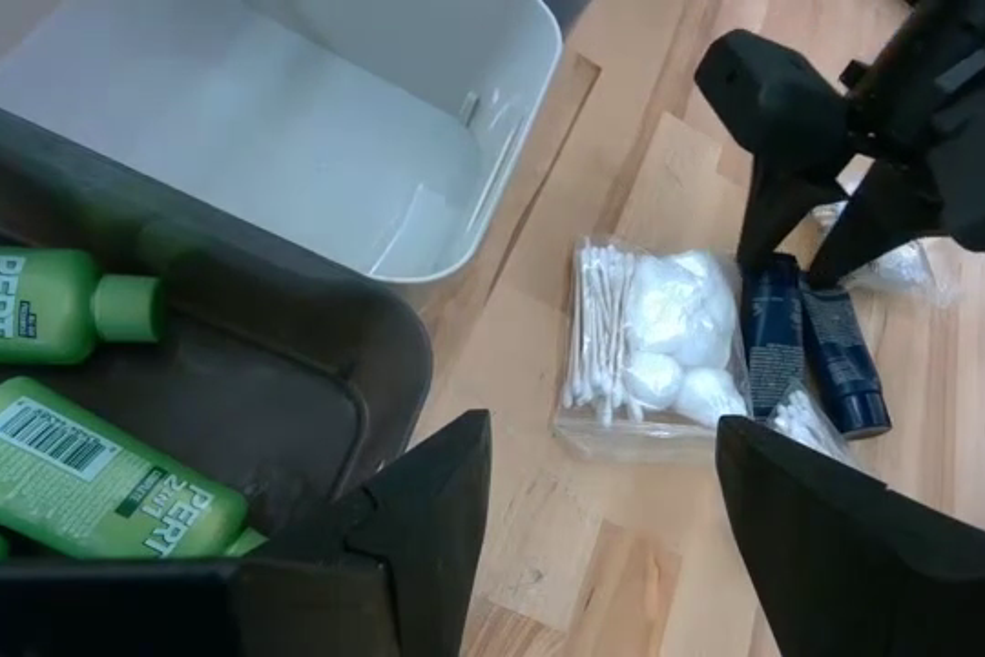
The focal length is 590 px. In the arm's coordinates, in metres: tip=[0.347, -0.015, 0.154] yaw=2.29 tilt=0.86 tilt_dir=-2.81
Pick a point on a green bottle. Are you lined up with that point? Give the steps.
Green bottle: pixel (42, 302)
Where the gripper would land if lowered vertically: (429, 522)
Gap right in the picture ≈ -0.131 m
Gap up in the picture ≈ 0.054 m
Picture right, in the arm's axes = (cos(yaw), sin(yaw)) = (cos(2.29), sin(2.29)) = (-0.659, 0.752)
Picture up, in the arm's axes = (-sin(yaw), cos(yaw)) = (-0.752, -0.659)
Move = gap right × picture right + gap up × picture up = -0.131 × (-0.659, 0.752) + 0.054 × (-0.752, -0.659) = (0.046, -0.134) m
Goal = tip + move = (0.347, -0.015) + (0.046, -0.134) = (0.393, -0.149) m
Length of the move = √(0.046² + (-0.134)²) = 0.142 m
Lined up (within 0.02 m)? 0.142 ≥ 0.02, so no
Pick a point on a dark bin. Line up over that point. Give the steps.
Dark bin: pixel (274, 393)
Where the gripper would land if lowered vertically: (429, 522)
Gap right in the picture ≈ -0.064 m
Gap up in the picture ≈ 0.043 m
Picture right, in the arm's axes = (cos(yaw), sin(yaw)) = (cos(2.29), sin(2.29)) = (-0.659, 0.752)
Picture up, in the arm's axes = (-sin(yaw), cos(yaw)) = (-0.752, -0.659)
Move = gap right × picture right + gap up × picture up = -0.064 × (-0.659, 0.752) + 0.043 × (-0.752, -0.659) = (0.010, -0.076) m
Goal = tip + move = (0.347, -0.015) + (0.010, -0.076) = (0.357, -0.091) m
Length of the move = √(0.010² + (-0.076)²) = 0.077 m
Lined up to begin with (within 0.02 m)? 0.077 ≥ 0.02, so no
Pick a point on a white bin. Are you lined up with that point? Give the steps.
White bin: pixel (331, 115)
Where the gripper would land if lowered vertically: (429, 522)
Gap right in the picture ≈ -0.064 m
Gap up in the picture ≈ 0.172 m
Picture right, in the arm's axes = (cos(yaw), sin(yaw)) = (cos(2.29), sin(2.29)) = (-0.659, 0.752)
Picture up, in the arm's axes = (-sin(yaw), cos(yaw)) = (-0.752, -0.659)
Move = gap right × picture right + gap up × picture up = -0.064 × (-0.659, 0.752) + 0.172 × (-0.752, -0.659) = (-0.087, -0.161) m
Goal = tip + move = (0.347, -0.015) + (-0.087, -0.161) = (0.260, -0.176) m
Length of the move = √((-0.087)² + (-0.161)²) = 0.183 m
Lined up (within 0.02 m)? 0.183 ≥ 0.02, so no
